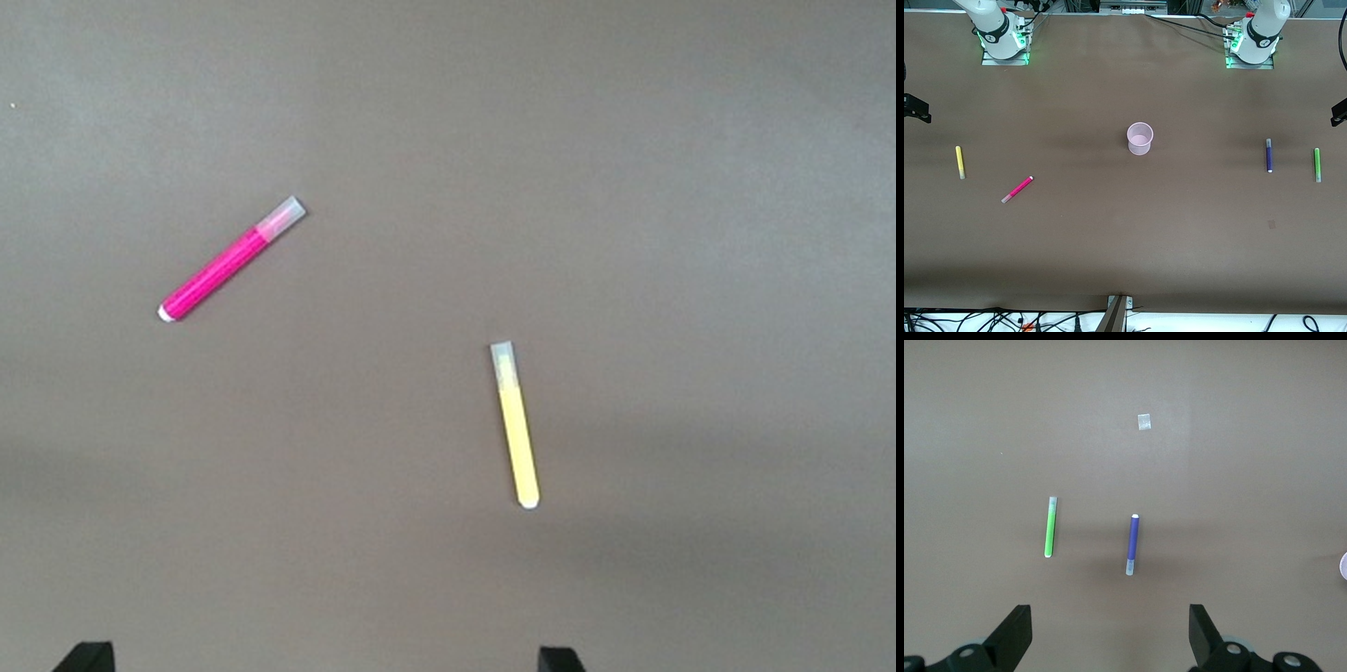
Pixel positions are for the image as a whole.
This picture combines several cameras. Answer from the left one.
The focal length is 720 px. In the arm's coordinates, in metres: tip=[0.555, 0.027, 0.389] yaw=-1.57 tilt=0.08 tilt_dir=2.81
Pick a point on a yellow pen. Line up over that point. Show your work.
Yellow pen: pixel (516, 424)
Spot straight below the gripper: (376, 381)
Offset right in the image ~ 0.108 m
Offset up in the image ~ -0.034 m
Image right, in the arm's axes = (cos(yaw), sin(yaw)) = (cos(-1.57), sin(-1.57)) = (0.001, -1.000)
Image up, in the arm's axes = (-sin(yaw), cos(yaw)) = (1.000, 0.001)
Move = offset right * image right + offset up * image up = 0.108 * (0.001, -1.000) + (-0.034) * (1.000, 0.001) = (-0.034, -0.108) m
Goal = tip + move = (0.555, 0.027) + (-0.034, -0.108) = (0.521, -0.081) m
Distance to move = sqrt((-0.034)**2 + (-0.108)**2) = 0.113 m
Already lined up (within 0.02 m)? 0.113 >= 0.02, so no
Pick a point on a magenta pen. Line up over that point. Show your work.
Magenta pen: pixel (232, 262)
Spot straight below the gripper: (376, 381)
Offset right in the image ~ -0.105 m
Offset up in the image ~ 0.091 m
Image right, in the arm's axes = (cos(yaw), sin(yaw)) = (cos(-1.57), sin(-1.57)) = (0.001, -1.000)
Image up, in the arm's axes = (-sin(yaw), cos(yaw)) = (1.000, 0.001)
Move = offset right * image right + offset up * image up = -0.105 * (0.001, -1.000) + 0.091 * (1.000, 0.001) = (0.091, 0.105) m
Goal = tip + move = (0.555, 0.027) + (0.091, 0.105) = (0.646, 0.132) m
Distance to move = sqrt(0.091**2 + 0.105**2) = 0.139 m
Already lined up (within 0.02 m)? 0.139 >= 0.02, so no
